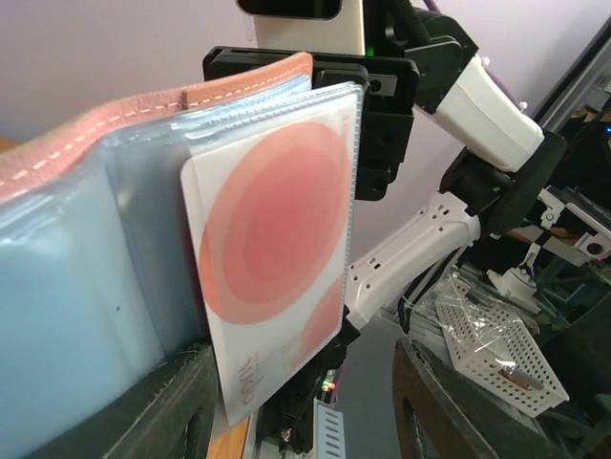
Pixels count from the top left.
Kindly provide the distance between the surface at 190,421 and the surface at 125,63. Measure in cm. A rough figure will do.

70

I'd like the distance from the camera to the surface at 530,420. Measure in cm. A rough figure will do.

72

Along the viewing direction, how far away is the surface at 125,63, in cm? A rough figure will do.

64

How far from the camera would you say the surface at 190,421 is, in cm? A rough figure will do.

9

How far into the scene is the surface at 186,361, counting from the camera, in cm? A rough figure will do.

8

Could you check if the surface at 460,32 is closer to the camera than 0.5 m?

Yes

